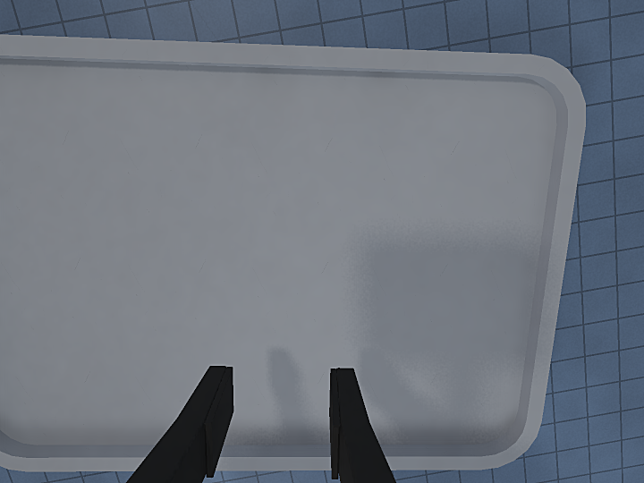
The surface at [411, 162] lies at roughly 7.5 inches from the camera.
From where the picture was taken, the surface at [305, 286] is about 7.9 inches away.
In this image, the depth of the surface at [430, 381] is roughly 8.4 inches.
Seen from the camera, the surface at [142, 448] lies at a depth of 8.3 inches.
